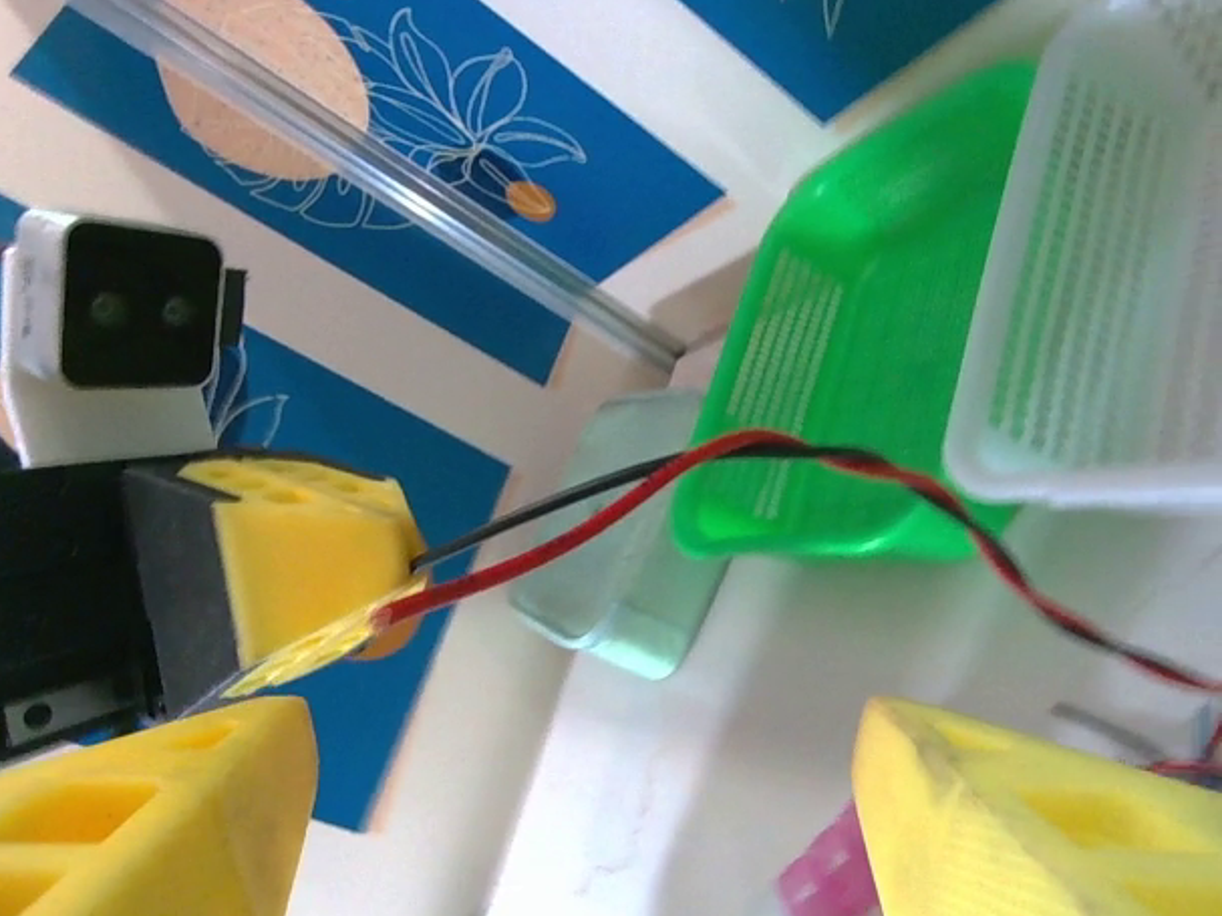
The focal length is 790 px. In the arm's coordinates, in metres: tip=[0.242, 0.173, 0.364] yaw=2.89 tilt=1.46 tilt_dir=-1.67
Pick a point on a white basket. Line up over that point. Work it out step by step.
White basket: at (1090, 383)
Spot straight below the gripper: right of the image
Error right in the image ~ 0.045 m (as if seen from straight overhead; perspective puts the point's pixel left of the landing spot)
Error up in the image ~ 0.313 m
Image right, in the arm's axes = (cos(yaw), sin(yaw)) = (cos(2.89), sin(2.89)) = (-0.969, 0.249)
Image up, in the arm's axes = (-sin(yaw), cos(yaw)) = (-0.249, -0.969)
Move = error right * image right + error up * image up = 0.045 * (-0.969, 0.249) + 0.313 * (-0.249, -0.969) = (-0.122, -0.292) m
Target = tip + move = (0.242, 0.173) + (-0.122, -0.292) = (0.120, -0.119) m
Distance to move = sqrt((-0.122)**2 + (-0.292)**2) = 0.316 m
Lined up to begin with (within 0.02 m)? 0.316 >= 0.02, so no
